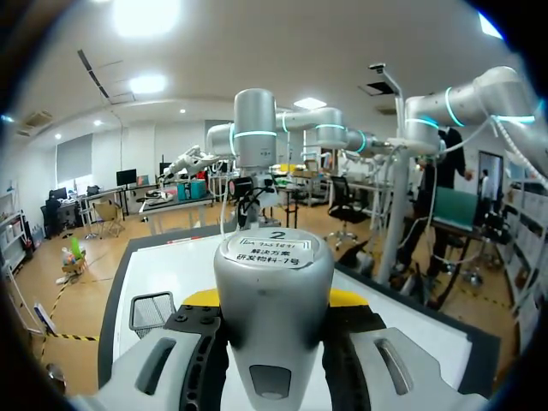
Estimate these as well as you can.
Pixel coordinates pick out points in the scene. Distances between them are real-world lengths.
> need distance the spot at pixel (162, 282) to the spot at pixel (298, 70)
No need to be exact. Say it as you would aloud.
ten feet
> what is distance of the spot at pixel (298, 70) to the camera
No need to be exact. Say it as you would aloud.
seven feet
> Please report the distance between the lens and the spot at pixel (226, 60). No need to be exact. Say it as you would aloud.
six feet
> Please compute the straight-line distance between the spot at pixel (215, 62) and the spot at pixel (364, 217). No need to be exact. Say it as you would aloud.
ten feet
